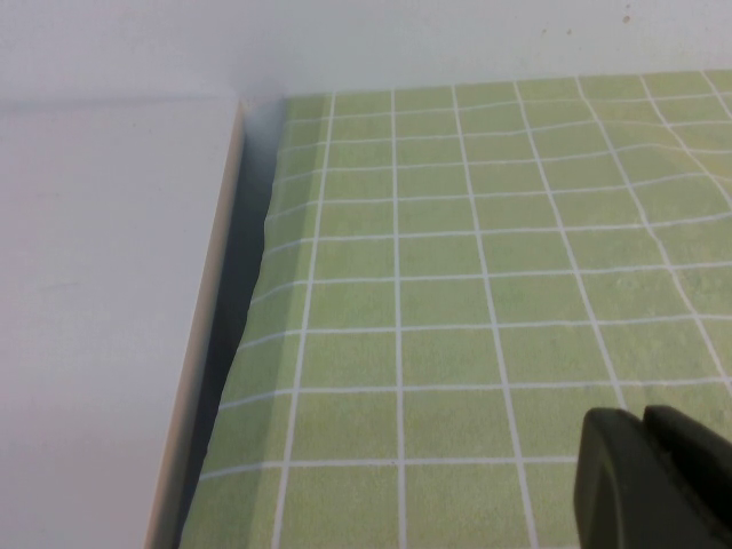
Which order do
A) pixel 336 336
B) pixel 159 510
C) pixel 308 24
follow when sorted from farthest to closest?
pixel 308 24, pixel 336 336, pixel 159 510

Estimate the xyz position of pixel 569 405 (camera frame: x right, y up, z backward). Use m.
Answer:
(0.091, -0.054, -0.307)

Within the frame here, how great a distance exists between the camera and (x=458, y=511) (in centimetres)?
27.1

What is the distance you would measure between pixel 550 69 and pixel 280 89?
0.219 m

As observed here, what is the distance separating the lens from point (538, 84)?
556 mm

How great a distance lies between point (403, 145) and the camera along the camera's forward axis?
1.620ft

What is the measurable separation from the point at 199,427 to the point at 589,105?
0.370m

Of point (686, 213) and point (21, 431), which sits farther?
point (686, 213)

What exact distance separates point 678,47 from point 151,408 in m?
0.480

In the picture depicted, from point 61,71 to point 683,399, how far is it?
51.5 centimetres

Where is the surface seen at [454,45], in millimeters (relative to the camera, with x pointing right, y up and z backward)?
(72, 188, -544)

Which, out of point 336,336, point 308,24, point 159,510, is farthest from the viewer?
point 308,24

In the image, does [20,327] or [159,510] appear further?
[20,327]

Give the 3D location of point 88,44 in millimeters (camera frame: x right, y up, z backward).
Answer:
(-215, 190, -548)

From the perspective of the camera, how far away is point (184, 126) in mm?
545

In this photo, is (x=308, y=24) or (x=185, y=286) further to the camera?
(x=308, y=24)

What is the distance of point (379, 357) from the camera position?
0.336 m

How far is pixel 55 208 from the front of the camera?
464 millimetres

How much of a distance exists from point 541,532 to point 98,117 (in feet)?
1.560

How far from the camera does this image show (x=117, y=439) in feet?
1.017

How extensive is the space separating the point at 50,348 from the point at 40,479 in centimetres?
8.4

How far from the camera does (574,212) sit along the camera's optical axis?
0.417 meters

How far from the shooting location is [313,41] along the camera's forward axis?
54.3cm
